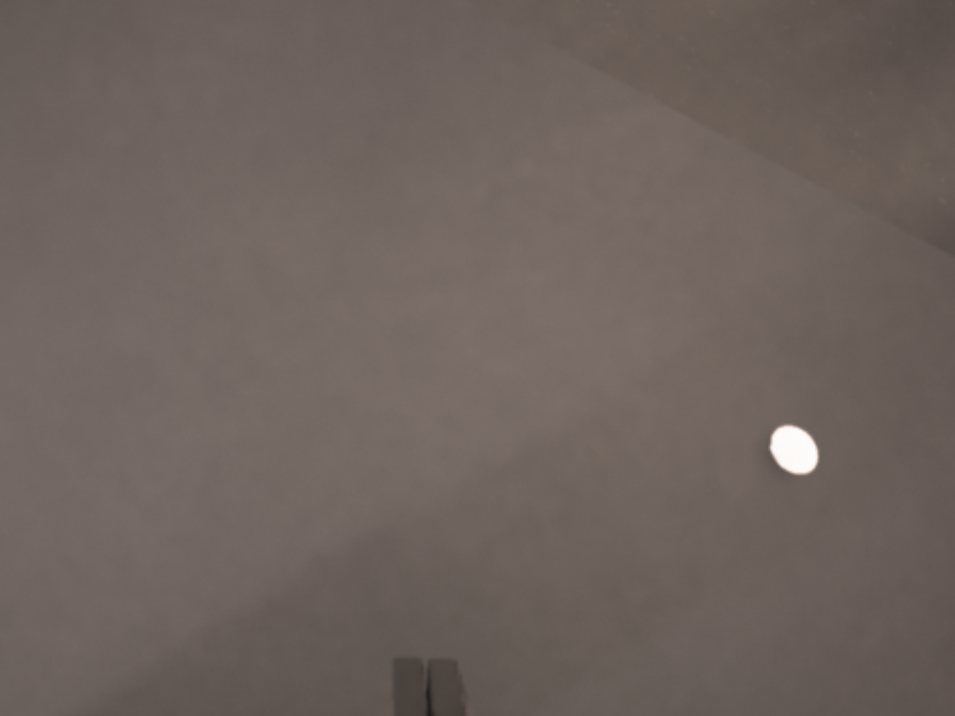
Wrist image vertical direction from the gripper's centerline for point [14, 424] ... up
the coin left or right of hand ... right
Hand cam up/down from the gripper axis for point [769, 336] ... up
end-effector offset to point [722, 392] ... right 14.5cm, up 3.1cm, forward 16.0cm
